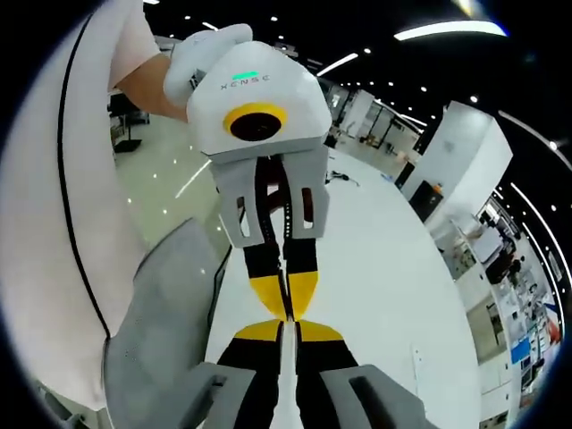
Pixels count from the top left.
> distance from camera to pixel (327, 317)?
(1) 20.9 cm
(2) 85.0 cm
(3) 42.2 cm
3
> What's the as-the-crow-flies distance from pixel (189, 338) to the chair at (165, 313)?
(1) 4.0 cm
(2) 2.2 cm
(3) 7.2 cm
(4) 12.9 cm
3
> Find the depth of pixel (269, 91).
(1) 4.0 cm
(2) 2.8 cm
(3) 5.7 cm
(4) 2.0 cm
3
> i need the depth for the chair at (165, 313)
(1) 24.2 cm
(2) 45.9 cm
1
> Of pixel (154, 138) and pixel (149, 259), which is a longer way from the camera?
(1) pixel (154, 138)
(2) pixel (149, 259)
1
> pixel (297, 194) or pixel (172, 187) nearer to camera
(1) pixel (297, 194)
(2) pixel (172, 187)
1
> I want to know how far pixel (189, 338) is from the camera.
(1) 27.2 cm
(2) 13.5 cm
1
